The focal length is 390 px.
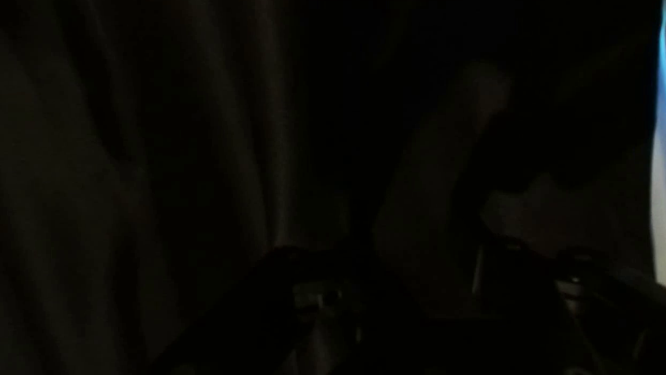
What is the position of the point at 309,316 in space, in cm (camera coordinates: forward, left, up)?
(11.9, 0.7, -3.9)

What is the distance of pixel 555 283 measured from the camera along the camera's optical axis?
10.0cm

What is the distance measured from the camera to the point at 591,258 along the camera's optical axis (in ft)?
0.377

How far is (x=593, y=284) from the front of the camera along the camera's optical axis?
0.111 m

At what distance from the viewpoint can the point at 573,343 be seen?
76mm

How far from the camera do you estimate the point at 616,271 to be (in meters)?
0.112

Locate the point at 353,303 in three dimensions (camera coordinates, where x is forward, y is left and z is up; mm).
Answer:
(103, -6, -30)

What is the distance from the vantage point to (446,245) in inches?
6.51

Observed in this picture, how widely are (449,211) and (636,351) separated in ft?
0.254

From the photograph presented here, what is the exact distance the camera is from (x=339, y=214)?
171 millimetres

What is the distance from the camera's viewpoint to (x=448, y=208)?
166 mm
